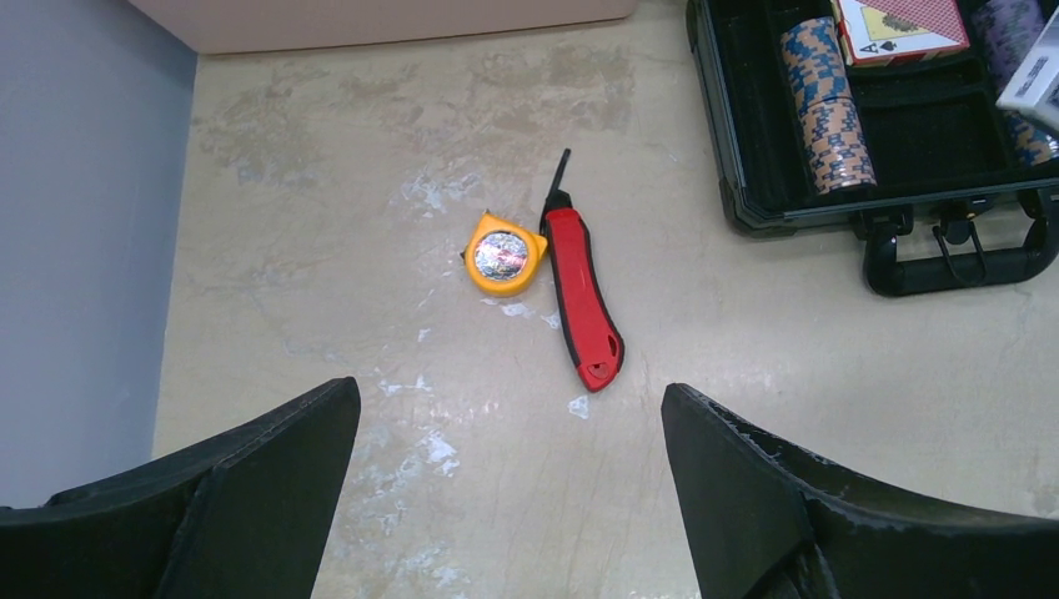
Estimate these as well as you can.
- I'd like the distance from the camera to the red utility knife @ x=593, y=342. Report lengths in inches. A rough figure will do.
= 16
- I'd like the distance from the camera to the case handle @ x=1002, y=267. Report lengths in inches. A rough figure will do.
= 15
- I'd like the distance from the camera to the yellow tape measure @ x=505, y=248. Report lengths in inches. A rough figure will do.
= 16
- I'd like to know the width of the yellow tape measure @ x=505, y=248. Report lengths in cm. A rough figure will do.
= 6
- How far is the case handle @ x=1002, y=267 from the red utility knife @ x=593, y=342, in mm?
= 301
